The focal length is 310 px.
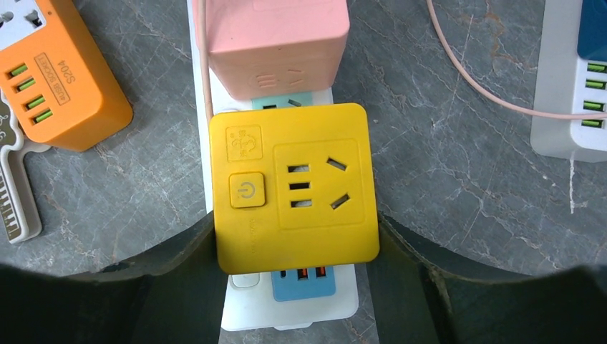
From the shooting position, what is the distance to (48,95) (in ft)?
0.58

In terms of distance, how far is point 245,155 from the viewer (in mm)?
111

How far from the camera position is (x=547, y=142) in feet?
0.61

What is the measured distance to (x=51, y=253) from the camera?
0.665ft

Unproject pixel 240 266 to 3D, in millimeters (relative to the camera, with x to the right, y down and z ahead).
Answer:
(-22, 33, 109)

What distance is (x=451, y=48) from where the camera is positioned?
0.20 meters

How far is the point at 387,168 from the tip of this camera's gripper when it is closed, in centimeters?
7.9

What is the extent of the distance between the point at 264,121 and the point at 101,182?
0.504 feet

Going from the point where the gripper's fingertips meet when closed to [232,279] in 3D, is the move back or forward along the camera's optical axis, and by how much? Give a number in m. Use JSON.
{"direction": "forward", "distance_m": 0.019}

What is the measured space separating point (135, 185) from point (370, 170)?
0.16m

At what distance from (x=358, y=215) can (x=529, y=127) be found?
162mm

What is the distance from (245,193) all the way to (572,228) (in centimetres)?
21.4

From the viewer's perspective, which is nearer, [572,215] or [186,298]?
[186,298]

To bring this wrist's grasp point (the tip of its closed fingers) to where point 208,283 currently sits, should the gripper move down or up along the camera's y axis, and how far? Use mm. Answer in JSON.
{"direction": "down", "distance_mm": 21}

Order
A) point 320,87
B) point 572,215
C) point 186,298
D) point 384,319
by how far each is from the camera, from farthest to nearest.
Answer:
point 572,215
point 320,87
point 384,319
point 186,298

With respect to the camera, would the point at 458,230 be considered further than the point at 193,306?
Yes

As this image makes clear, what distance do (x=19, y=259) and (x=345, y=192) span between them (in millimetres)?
227

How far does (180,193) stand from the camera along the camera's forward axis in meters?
0.20

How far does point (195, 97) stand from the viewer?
0.675ft

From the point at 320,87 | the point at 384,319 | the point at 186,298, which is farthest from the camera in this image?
the point at 320,87

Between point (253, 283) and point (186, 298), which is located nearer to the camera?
point (186, 298)

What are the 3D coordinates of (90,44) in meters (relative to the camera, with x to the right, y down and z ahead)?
(-0.137, -0.083, 0.199)

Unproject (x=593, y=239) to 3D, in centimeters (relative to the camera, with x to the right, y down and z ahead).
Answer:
(18.5, 4.2, 19.5)

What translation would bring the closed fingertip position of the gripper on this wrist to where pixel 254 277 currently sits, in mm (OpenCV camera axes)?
(-24, 40, 18)

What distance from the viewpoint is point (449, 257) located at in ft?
0.27

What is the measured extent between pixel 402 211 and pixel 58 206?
8.95 inches

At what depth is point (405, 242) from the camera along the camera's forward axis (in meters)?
0.10
